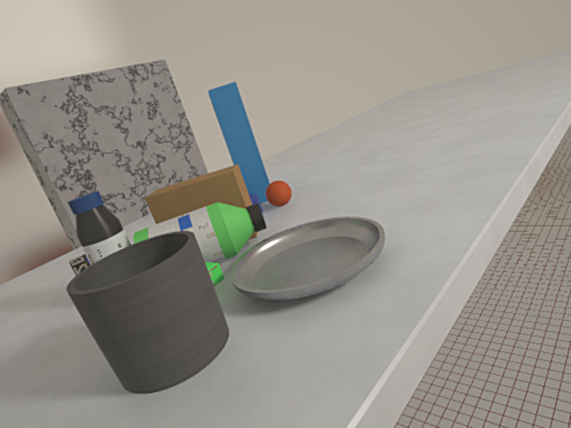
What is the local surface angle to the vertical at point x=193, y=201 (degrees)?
0
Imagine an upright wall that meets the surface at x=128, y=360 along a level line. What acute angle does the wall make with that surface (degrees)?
3
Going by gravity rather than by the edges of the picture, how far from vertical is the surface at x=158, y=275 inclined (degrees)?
0
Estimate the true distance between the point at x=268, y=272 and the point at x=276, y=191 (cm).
20.7
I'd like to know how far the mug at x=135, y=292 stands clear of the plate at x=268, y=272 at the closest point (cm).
2.0
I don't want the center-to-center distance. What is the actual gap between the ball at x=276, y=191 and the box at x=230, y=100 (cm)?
3.6
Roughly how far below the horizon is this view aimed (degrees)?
16
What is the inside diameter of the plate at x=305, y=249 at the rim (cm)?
12.7
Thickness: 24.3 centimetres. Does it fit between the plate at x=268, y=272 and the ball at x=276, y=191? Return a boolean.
False
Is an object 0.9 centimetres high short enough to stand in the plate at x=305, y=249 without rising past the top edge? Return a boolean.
True
